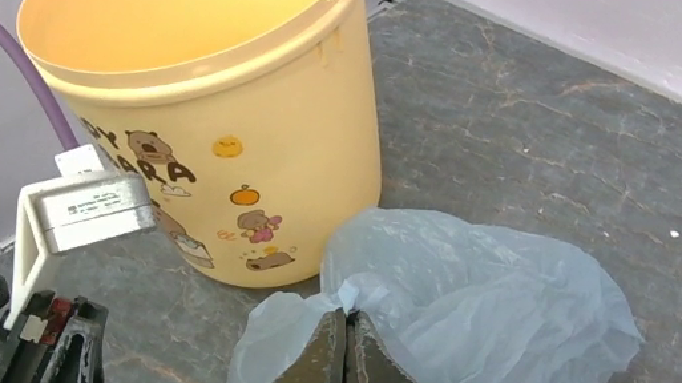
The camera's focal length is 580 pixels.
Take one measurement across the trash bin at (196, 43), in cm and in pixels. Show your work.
Physical span: about 20.8 cm
Edges: (75, 112), (375, 112)
Apparent span = 375 - 75 = 300 px
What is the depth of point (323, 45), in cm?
34.6
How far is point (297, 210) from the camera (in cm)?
43.2
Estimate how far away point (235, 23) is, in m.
0.504
